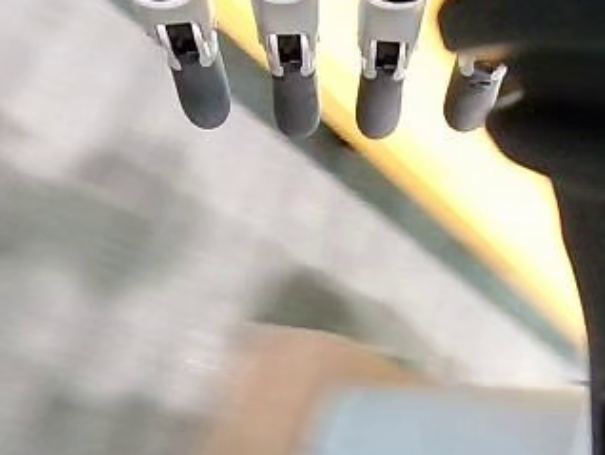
- Could you estimate how far the surface at 390,311 is from the camera? Use centimetres. Roughly is fine. Format: JSON
- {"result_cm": 80}
- Would you say the surface at 196,111 lies more than 20 centimetres from where the camera is? Format: JSON
- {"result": false}
- Distance, the surface at 175,368 to the surface at 196,111? Use centimetres. Roughly is fine. Format: JSON
- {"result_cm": 49}
- How far away from the viewer does the surface at 170,145 sit? Use centimetres. Roughly is fine. Format: JSON
- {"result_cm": 62}
- Which one is deeper in the image, the surface at 175,368 or the surface at 288,82? Format: JSON
- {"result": "surface at 175,368"}
- How far into the scene is the surface at 219,391, counting from the camera? Use centimetres. Roughly is fine. Format: JSON
- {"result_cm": 63}
- What is the distance between the surface at 219,391 and the surface at 390,311, measured point to point? Use centimetres. Roughly is fine. Format: JSON
- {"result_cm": 28}
